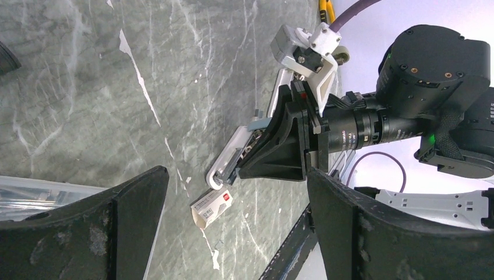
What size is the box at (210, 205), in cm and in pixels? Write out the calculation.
True span ≈ 5.8 cm
Edge pixels: (194, 220), (228, 190)
Span in pixels = √((228 − 194)² + (220 − 190)²) = 45 px
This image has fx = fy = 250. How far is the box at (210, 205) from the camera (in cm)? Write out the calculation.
Depth = focal length × true span ÷ span in pixels = 250 × 5.8 ÷ 45 = 32.2 cm
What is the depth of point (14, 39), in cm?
17.8
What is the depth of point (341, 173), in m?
0.77
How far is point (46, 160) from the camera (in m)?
0.20
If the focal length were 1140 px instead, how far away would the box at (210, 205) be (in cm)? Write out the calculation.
Depth = focal length × true span ÷ span in pixels = 1140 × 5.8 ÷ 45 = 146.9 cm
